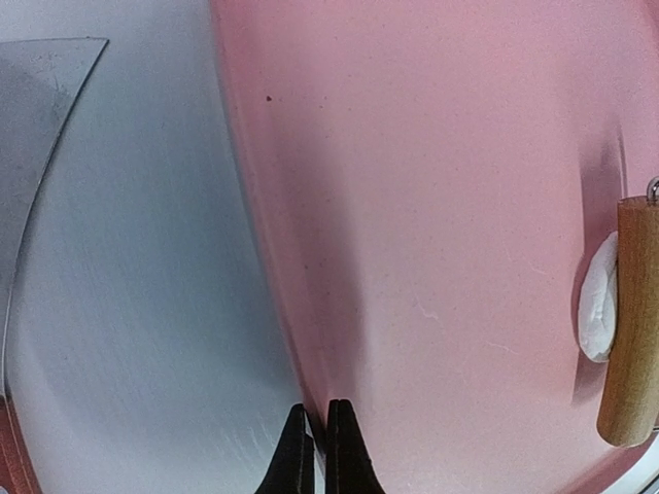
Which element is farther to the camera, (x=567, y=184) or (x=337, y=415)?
(x=567, y=184)

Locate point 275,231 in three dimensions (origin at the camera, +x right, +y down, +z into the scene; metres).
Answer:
(-0.012, -0.003, 0.091)

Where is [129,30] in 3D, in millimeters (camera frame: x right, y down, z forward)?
(-57, -62, 81)

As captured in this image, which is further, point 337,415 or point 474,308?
point 474,308

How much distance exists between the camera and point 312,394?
100mm

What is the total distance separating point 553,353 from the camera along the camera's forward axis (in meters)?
0.114

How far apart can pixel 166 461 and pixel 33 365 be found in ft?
0.192

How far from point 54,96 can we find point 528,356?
186 millimetres

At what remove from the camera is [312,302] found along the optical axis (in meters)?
0.095

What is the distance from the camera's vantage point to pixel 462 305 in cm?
10.4

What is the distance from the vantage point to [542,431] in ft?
0.402

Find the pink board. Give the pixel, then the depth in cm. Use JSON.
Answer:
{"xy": [432, 206], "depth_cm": 9.8}

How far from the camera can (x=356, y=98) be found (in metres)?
0.090

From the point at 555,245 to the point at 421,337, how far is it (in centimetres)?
6.1

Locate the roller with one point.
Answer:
[632,319]

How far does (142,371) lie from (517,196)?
133mm

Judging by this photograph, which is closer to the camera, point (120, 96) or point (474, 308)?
point (120, 96)

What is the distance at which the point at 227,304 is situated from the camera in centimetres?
9.6

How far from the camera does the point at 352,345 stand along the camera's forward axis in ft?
0.326
